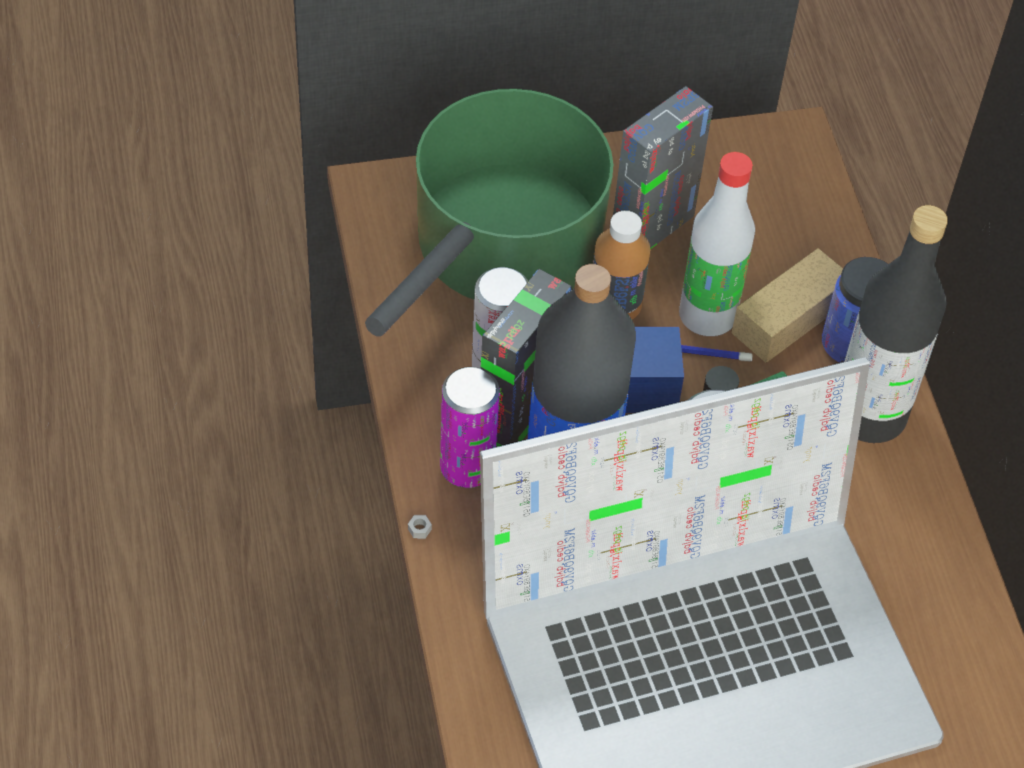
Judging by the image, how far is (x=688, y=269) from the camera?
2.150m

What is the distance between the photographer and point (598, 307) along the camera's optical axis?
1852 mm

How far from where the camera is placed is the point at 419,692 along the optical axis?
105.90 inches

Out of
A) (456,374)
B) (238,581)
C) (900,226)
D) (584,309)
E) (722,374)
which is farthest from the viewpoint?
(900,226)

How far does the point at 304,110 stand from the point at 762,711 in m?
0.916

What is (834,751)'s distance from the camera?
1921 millimetres

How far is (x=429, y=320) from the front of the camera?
7.212 ft

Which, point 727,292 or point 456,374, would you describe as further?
point 727,292

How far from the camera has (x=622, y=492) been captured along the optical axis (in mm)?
1920

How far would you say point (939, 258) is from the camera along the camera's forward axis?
266.5 centimetres

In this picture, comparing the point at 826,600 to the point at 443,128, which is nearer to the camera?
the point at 826,600

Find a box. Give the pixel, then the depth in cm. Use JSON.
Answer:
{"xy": [664, 164], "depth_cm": 215.8}

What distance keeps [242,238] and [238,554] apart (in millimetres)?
531

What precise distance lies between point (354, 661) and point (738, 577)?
82.1 cm

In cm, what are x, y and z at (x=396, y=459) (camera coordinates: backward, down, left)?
(-209.8, 7.4, 11.3)

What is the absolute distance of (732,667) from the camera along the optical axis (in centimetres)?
196.6

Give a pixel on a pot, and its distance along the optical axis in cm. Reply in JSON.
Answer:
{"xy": [506, 190], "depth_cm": 229.9}

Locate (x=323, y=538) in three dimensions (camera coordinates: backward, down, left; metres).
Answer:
(-2.815, 0.202, 0.247)

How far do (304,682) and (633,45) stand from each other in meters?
0.889
